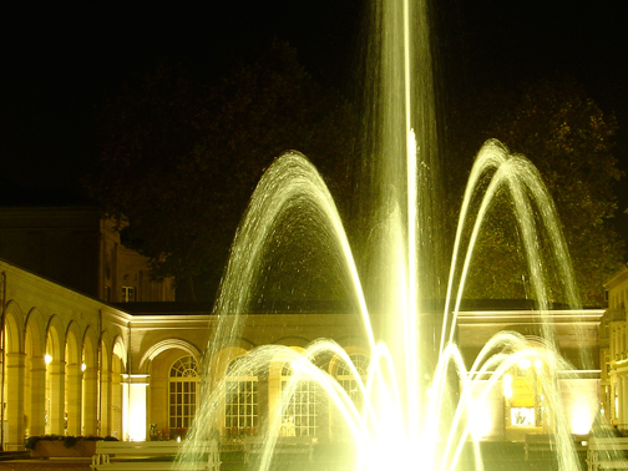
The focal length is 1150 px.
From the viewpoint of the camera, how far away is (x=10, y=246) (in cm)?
5227

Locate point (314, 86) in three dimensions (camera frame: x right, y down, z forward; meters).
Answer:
(0.04, -5.56, 43.50)

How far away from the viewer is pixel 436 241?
133 ft

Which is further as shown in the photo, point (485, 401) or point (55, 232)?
point (55, 232)

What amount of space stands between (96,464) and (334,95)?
2722 cm

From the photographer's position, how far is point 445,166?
41436 mm

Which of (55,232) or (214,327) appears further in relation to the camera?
(55,232)

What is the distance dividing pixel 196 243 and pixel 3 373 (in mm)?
10299

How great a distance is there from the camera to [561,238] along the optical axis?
39.6 meters

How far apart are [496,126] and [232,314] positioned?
11768 millimetres

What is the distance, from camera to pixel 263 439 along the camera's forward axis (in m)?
28.9

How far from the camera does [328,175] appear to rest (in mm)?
41703

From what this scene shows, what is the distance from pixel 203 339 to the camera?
43.9 meters

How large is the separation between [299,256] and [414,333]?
25755mm

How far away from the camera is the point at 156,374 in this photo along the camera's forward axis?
145 ft

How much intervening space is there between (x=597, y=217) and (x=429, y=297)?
6.72m

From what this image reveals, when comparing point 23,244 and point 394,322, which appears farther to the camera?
point 23,244

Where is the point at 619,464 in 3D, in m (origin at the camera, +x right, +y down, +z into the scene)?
(5.15, 3.85, 18.92)

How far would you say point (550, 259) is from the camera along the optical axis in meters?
39.8

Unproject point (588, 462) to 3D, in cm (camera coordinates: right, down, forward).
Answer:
(481, 398, 1971)

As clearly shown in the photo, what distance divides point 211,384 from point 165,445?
21.7 m
